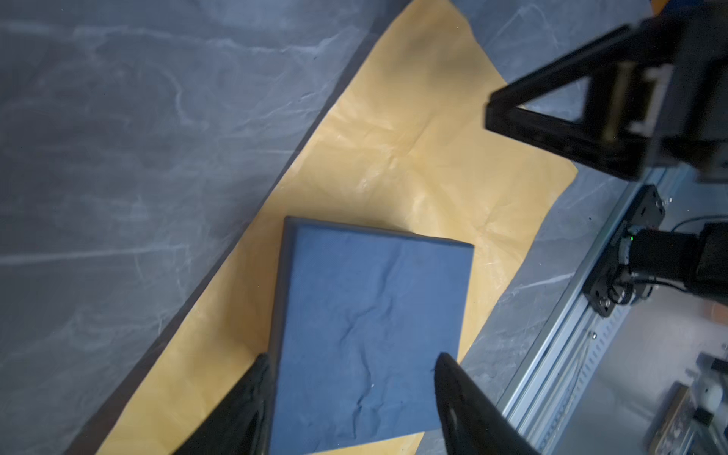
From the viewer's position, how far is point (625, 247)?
0.363 metres

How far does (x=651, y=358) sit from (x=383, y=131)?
61.4cm

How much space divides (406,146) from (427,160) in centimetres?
2.7

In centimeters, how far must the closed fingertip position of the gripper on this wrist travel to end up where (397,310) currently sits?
7.8

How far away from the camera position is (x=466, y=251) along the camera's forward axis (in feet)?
0.594

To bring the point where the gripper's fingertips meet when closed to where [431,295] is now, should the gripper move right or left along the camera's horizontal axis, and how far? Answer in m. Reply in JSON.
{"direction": "right", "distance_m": 0.053}

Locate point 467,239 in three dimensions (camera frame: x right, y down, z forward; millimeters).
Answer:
(123, 16, 279)

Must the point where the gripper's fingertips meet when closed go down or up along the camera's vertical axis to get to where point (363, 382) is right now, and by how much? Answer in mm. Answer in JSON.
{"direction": "down", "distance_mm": 44}

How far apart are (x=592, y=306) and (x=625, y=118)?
1.192 ft

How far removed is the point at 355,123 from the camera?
223 mm

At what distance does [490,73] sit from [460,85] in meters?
0.041

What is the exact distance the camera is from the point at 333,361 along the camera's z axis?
0.154 meters

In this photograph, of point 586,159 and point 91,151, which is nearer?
point 586,159

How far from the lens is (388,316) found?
0.165m

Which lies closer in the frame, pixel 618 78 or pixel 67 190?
pixel 618 78

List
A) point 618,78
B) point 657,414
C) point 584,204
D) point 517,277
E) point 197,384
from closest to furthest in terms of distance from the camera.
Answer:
point 618,78, point 197,384, point 517,277, point 584,204, point 657,414

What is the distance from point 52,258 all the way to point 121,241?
37 millimetres

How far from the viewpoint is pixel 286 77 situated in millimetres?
201

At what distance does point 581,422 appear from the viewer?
1.266ft

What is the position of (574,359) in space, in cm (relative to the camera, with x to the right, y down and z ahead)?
(31.5, 18.3, 36.6)

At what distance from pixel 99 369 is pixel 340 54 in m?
0.282

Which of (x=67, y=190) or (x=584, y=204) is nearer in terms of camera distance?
(x=67, y=190)

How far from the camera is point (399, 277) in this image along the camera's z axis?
164mm

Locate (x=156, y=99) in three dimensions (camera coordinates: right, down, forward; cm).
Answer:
(-13.5, -7.9, 17.3)

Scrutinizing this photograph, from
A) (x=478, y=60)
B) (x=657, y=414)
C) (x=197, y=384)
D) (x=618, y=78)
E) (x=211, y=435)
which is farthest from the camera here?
(x=657, y=414)

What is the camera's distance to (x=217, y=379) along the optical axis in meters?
0.202

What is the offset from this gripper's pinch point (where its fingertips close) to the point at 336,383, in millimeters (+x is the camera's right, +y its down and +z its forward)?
(-11, 41, 62)
